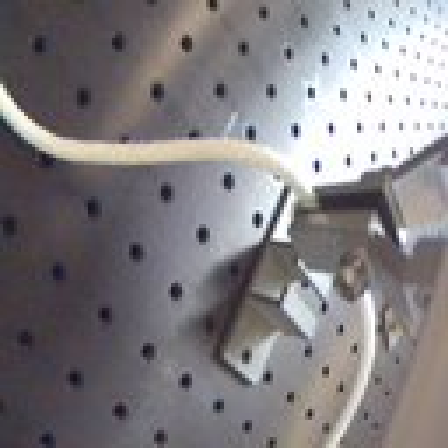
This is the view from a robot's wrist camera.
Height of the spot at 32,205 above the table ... 0.00 meters
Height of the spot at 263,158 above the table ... 0.05 meters
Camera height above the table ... 0.15 meters
